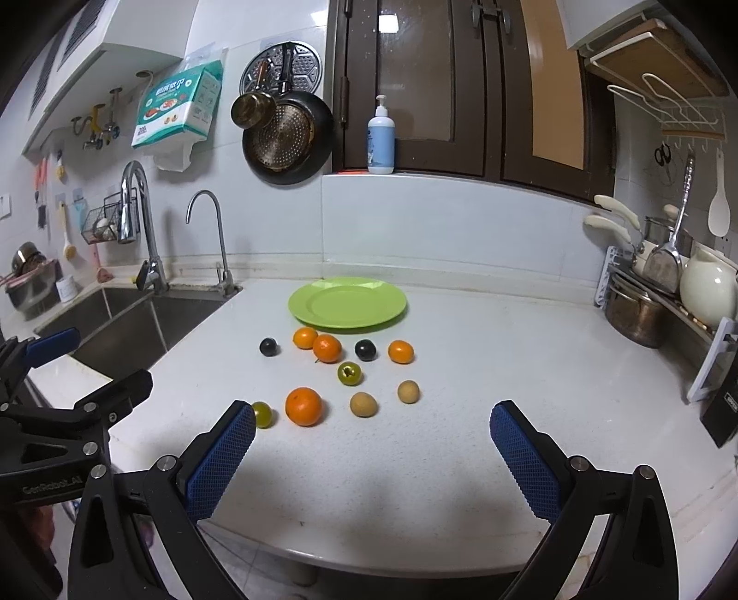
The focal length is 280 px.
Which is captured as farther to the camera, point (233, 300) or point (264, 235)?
point (264, 235)

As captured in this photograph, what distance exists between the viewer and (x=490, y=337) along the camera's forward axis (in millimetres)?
448

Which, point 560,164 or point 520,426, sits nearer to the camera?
point 520,426

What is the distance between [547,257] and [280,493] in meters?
0.680

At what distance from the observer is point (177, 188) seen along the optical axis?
0.599m

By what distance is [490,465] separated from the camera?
0.763 ft

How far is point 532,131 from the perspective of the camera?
49.3 cm

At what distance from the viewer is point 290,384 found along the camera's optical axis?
339mm

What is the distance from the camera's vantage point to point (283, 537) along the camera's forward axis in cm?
16.8

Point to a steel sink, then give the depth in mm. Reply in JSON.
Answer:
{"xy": [129, 322], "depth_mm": 530}

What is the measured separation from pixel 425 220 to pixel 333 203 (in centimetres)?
20.4

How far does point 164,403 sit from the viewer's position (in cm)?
28.0

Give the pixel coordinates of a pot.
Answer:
[639, 313]

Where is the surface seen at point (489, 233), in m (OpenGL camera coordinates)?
(0.257, 0.183, -0.572)

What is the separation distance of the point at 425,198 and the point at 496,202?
15.5 centimetres

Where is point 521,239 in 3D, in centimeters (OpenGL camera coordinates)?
(33.7, 17.5, -56.5)

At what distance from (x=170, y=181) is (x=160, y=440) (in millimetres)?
720

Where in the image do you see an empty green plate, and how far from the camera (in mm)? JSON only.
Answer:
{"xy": [347, 305], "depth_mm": 531}

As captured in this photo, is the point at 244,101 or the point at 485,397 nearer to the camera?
the point at 485,397

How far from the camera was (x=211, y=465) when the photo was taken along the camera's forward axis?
0.226 feet
